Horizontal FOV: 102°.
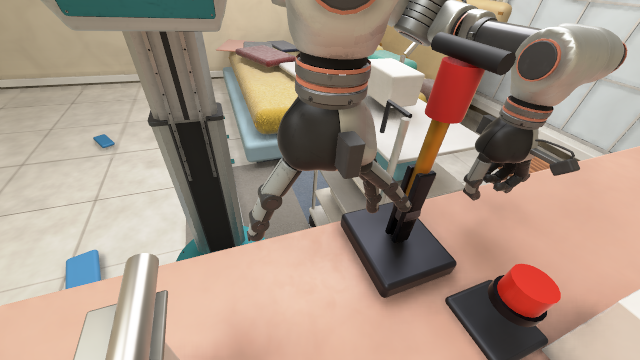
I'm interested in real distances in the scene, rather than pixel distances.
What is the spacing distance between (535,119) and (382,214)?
269mm

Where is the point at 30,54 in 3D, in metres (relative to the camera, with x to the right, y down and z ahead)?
(-3.294, -1.428, 2.948)

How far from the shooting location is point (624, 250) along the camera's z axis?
1.638 ft

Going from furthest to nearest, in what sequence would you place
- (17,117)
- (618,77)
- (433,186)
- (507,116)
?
(17,117) → (618,77) → (433,186) → (507,116)

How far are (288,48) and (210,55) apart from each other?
3.818ft

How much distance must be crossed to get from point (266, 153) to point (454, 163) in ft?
5.721

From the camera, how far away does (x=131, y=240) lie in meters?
1.556

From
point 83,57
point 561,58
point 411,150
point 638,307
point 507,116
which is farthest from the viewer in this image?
point 83,57

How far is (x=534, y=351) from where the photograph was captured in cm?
34.6

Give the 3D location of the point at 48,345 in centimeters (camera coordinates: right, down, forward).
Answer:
(-33.3, 20.3, 31.8)

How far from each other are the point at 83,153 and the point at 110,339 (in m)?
2.747

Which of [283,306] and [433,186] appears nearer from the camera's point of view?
[283,306]

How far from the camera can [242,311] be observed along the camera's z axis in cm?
36.5

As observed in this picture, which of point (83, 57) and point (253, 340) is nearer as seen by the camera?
point (253, 340)

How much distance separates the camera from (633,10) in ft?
6.031

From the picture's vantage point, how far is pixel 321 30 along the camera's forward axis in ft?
0.521

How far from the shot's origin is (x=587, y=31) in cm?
30.7

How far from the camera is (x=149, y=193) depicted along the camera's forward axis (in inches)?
73.75

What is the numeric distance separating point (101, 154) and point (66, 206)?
0.631 meters

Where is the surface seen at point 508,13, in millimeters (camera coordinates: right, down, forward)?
(1519, -1341, 2087)

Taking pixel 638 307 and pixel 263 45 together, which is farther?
pixel 263 45

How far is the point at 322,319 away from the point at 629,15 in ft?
9.870

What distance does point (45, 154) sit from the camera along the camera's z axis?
84.40 inches
